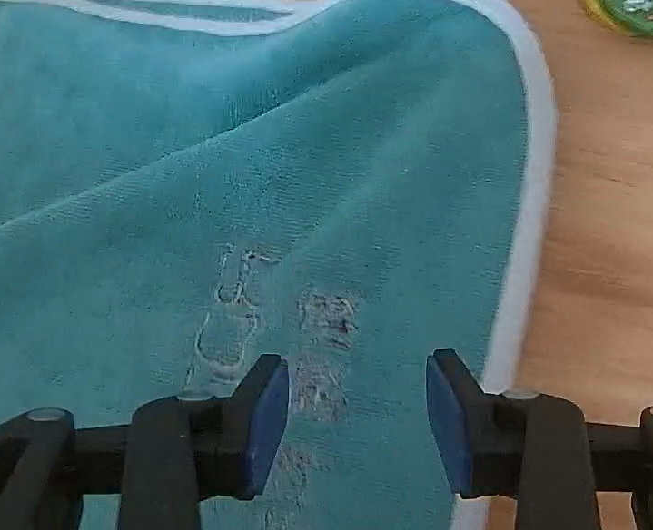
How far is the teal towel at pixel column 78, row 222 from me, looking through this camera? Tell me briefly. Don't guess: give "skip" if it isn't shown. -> The teal towel at pixel column 78, row 222 lies at roughly 20.8 centimetres from the camera.
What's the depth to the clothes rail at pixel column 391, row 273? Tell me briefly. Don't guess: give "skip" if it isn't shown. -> skip
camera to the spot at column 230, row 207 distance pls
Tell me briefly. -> The spot at column 230, row 207 sits 20.3 centimetres from the camera.
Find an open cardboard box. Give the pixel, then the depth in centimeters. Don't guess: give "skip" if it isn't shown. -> skip
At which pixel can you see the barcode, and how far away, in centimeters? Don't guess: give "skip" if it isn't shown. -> skip
